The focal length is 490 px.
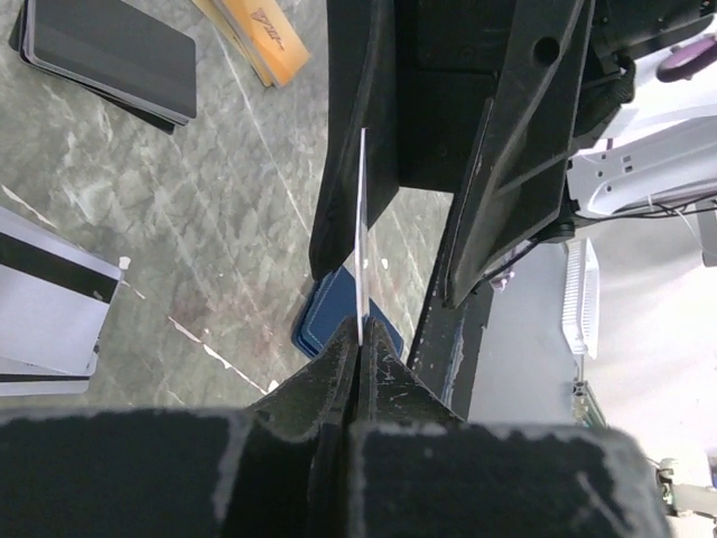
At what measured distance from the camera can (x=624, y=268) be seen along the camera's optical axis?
123.5 cm

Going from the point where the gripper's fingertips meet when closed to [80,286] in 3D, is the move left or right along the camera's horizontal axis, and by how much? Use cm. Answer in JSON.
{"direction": "left", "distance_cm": 13.0}

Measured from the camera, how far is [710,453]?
1.954m

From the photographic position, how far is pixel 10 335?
0.205m

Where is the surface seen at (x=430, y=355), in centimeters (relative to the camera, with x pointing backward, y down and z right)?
(-49.2, 8.9, 7.5)

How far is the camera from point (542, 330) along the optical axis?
0.797 metres

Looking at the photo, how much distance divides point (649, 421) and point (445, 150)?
84.11 inches

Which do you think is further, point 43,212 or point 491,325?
point 491,325

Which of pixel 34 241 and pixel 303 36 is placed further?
pixel 303 36

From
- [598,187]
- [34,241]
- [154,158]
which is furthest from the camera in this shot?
[598,187]

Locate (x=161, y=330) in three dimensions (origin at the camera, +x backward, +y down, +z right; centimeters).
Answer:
(-27.1, 3.4, -10.7)

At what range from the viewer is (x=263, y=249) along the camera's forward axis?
34.0cm

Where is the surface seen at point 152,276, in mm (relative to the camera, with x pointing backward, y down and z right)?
(-272, 4, -113)

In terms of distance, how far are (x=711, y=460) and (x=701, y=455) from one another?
0.064m

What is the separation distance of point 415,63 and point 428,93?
1.2cm

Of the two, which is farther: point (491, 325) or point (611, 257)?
point (611, 257)

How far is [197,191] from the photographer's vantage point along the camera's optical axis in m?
0.305

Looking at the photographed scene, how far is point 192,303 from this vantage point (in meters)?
0.288

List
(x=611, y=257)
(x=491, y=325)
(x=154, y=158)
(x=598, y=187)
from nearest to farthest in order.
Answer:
(x=154, y=158) → (x=598, y=187) → (x=491, y=325) → (x=611, y=257)

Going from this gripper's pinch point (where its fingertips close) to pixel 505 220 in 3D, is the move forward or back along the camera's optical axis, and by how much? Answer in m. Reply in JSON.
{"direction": "forward", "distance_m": 0.019}

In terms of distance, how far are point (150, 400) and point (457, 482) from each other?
0.858 feet

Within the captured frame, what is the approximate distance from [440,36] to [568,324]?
0.830m

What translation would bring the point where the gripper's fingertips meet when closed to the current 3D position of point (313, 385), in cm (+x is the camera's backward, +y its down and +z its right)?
(5.8, 0.3, -1.1)

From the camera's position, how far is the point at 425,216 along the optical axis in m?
0.535

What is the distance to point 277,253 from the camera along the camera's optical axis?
349 millimetres

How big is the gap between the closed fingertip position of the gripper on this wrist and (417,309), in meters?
0.345

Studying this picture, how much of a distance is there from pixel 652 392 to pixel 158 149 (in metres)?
1.922
